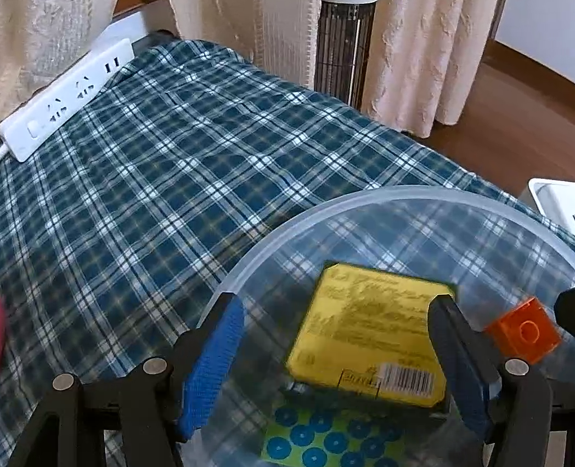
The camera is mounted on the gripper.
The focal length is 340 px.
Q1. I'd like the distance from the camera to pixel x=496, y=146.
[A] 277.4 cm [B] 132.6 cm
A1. [B] 132.6 cm

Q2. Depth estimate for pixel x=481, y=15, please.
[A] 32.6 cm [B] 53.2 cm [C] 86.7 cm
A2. [C] 86.7 cm

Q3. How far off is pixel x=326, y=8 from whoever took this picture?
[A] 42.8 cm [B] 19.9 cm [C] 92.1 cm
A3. [A] 42.8 cm

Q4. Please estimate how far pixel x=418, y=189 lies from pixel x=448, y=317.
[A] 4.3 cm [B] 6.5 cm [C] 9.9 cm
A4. [C] 9.9 cm

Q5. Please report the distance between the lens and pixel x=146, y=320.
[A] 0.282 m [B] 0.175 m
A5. [B] 0.175 m

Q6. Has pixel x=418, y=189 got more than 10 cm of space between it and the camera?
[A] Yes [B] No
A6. [A] Yes

